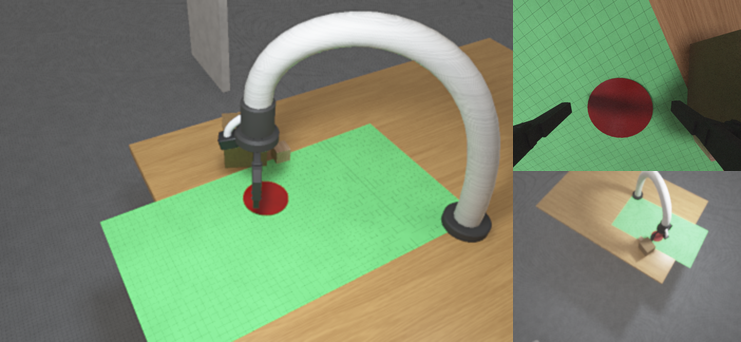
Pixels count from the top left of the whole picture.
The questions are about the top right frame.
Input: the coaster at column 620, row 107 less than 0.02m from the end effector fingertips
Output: no
